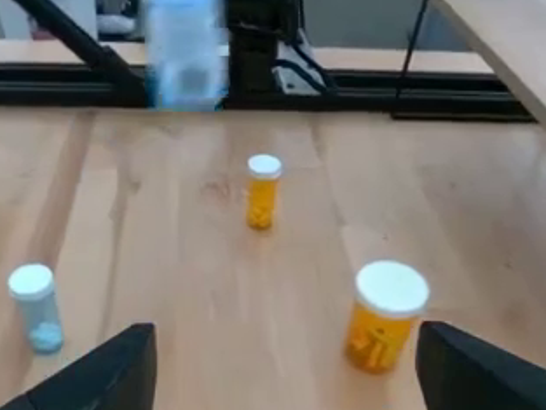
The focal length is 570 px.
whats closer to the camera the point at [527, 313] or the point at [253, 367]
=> point at [253, 367]
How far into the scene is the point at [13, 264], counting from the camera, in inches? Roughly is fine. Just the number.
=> 17
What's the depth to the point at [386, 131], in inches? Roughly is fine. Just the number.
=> 25
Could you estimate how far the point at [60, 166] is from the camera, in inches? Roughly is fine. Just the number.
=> 21
